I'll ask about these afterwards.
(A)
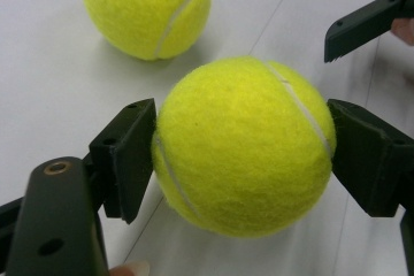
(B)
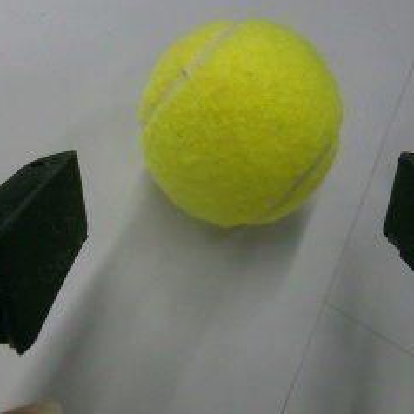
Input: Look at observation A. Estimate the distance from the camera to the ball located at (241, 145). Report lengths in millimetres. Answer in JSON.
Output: {"result_mm": 73}
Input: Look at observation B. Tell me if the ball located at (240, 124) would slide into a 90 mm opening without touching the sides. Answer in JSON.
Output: {"result": true}
